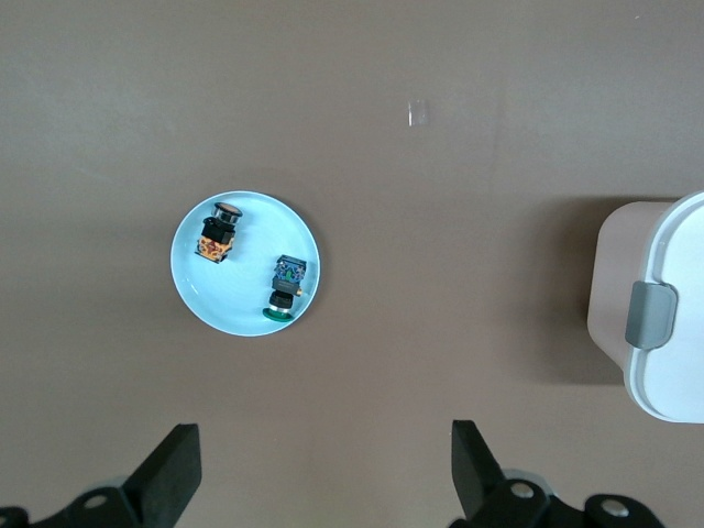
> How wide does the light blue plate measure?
It measures about 185mm.
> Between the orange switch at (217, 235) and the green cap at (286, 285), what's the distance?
My estimate is 101mm.
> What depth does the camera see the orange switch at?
I'd say 508mm.
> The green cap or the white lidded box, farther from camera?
The green cap sits farther back.
